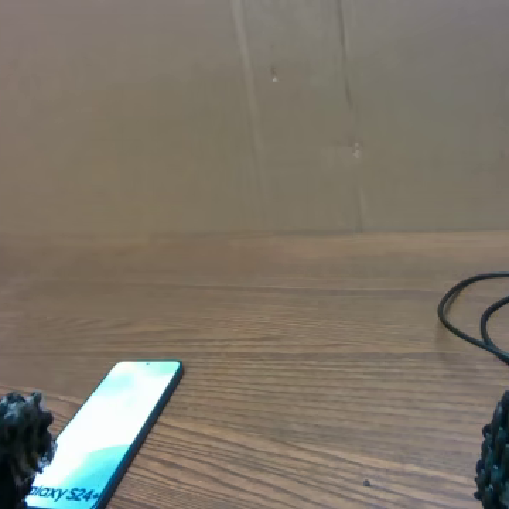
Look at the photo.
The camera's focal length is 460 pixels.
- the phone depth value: 14.4 inches
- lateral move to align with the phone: left by 5.2 inches
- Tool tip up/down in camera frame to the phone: down
